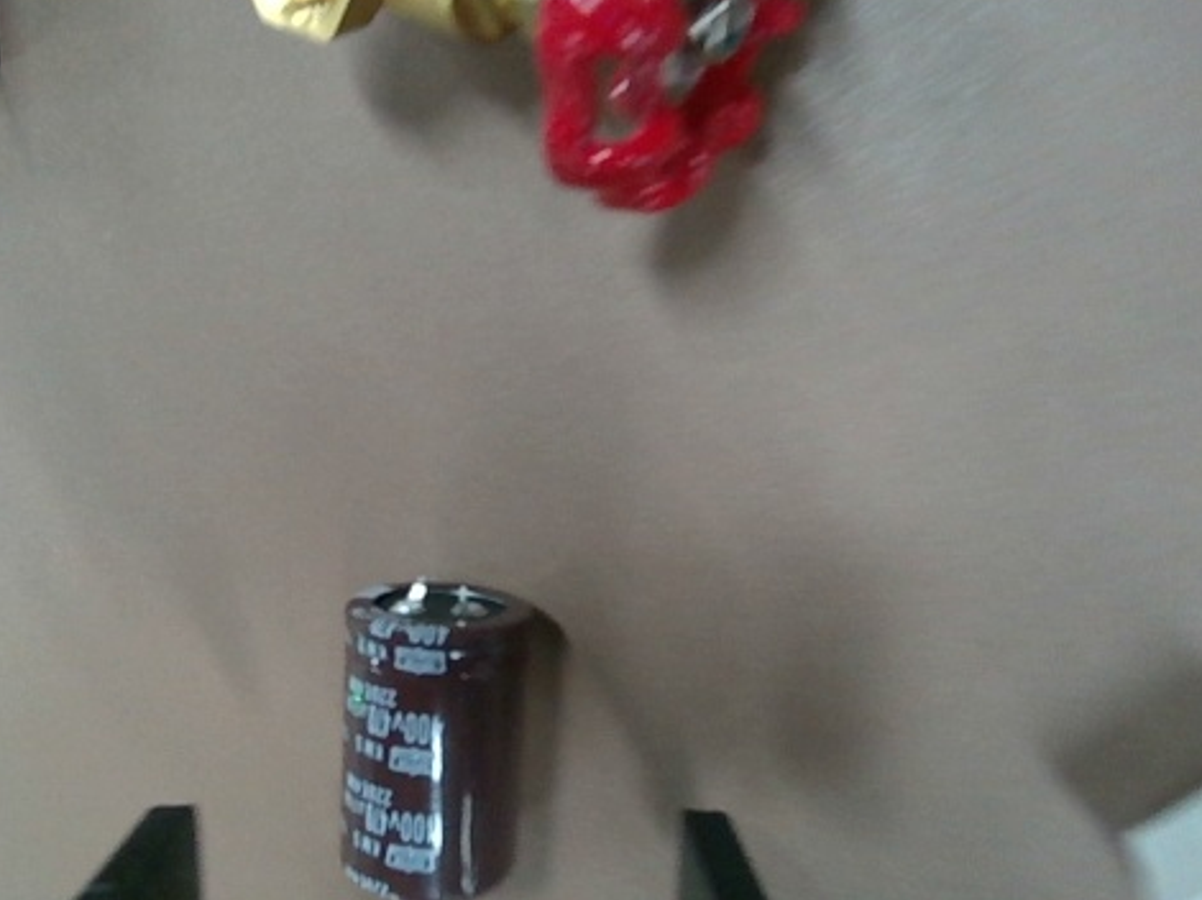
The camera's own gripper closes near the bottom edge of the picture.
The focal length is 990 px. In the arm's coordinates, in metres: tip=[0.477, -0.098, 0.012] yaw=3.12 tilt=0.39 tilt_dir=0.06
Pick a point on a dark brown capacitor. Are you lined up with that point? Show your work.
Dark brown capacitor: at (433, 740)
Spot straight below the gripper: (437, 879)
Error right in the image ≈ 0.004 m
Error up in the image ≈ 0.028 m
Image right, in the arm's axes = (cos(yaw), sin(yaw)) = (cos(3.12), sin(3.12)) = (-1.000, 0.022)
Image up, in the arm's axes = (-sin(yaw), cos(yaw)) = (-0.022, -1.000)
Move = error right × image right + error up × image up = 0.004 × (-1.000, 0.022) + 0.028 × (-0.022, -1.000) = (-0.005, -0.028) m
Goal = tip + move = (0.477, -0.098) + (-0.005, -0.028) = (0.472, -0.126) m
Length of the move = √((-0.005)² + (-0.028)²) = 0.028 m
Lined up (within 0.02 m)? 0.028 ≥ 0.02, so no
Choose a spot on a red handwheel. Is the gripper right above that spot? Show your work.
Red handwheel: at (648, 29)
Spot straight below the gripper: (437, 879)
Error right in the image ≈ 0.043 m
Error up in the image ≈ 0.120 m
Image right, in the arm's axes = (cos(yaw), sin(yaw)) = (cos(3.12), sin(3.12)) = (-1.000, 0.022)
Image up, in the arm's axes = (-sin(yaw), cos(yaw)) = (-0.022, -1.000)
Move = error right × image right + error up × image up = 0.043 × (-1.000, 0.022) + 0.120 × (-0.022, -1.000) = (-0.046, -0.119) m
Goal = tip + move = (0.477, -0.098) + (-0.046, -0.119) = (0.431, -0.217) m
Length of the move = √((-0.046)² + (-0.119)²) = 0.128 m
Lined up (within 0.02 m)? 0.128 ≥ 0.02, so no
